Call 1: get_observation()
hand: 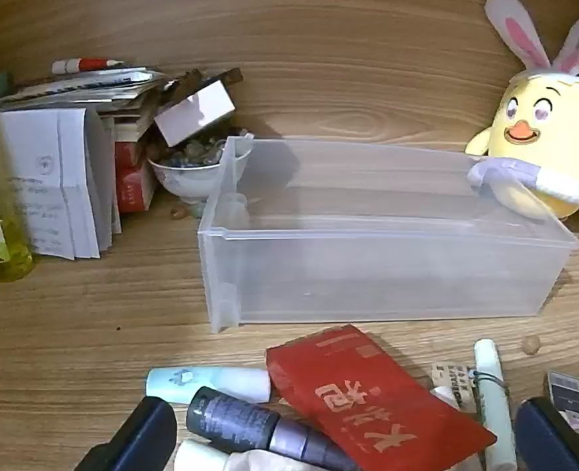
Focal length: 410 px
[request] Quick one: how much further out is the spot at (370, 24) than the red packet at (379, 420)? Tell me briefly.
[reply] Roughly 24.9 centimeters.
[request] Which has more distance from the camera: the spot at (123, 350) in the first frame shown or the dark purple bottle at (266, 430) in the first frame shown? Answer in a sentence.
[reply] That's the spot at (123, 350) in the first frame shown.
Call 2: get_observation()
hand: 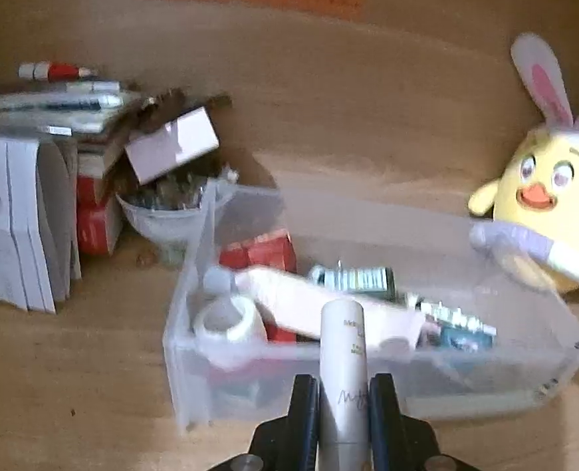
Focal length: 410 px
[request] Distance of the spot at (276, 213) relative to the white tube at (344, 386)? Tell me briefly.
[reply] About 21.4 centimeters, straight-line.
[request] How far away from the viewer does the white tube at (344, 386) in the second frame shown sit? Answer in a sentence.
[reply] Its depth is about 11.4 centimeters.
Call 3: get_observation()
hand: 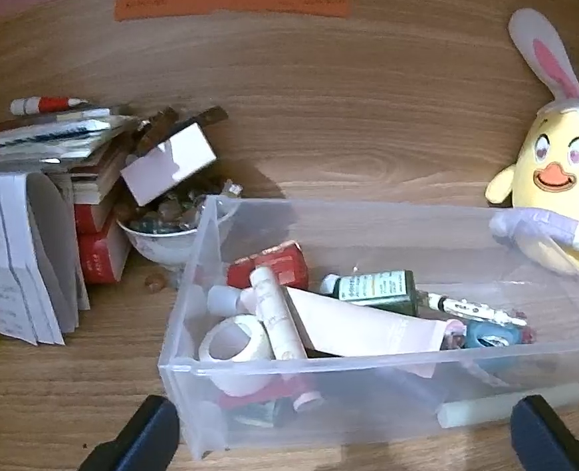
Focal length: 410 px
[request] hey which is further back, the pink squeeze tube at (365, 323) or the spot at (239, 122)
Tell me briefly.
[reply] Farther: the spot at (239, 122)
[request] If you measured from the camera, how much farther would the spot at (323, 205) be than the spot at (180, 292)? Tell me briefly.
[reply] Around 9.6 centimeters, I think.
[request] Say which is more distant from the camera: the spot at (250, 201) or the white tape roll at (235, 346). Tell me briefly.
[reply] Probably the spot at (250, 201).
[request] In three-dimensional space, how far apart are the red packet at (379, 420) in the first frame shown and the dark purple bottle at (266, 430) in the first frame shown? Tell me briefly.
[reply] Best guess: 5.5 centimeters.
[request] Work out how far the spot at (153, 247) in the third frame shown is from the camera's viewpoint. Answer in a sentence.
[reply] The depth is 30.9 centimeters.
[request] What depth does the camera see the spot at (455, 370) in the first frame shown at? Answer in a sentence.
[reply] I'd estimate 22.3 centimeters.
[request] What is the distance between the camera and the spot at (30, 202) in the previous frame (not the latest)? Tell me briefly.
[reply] 22.1 centimeters from the camera.
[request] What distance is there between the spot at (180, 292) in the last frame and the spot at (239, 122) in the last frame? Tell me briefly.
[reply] Roughly 21.8 centimeters in a straight line.
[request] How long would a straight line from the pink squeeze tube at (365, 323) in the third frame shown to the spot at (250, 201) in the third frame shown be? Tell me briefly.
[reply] Close to 13.1 centimeters.
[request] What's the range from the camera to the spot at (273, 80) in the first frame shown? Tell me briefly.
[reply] 43.3 centimeters.
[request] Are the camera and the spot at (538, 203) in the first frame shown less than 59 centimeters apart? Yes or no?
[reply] Yes
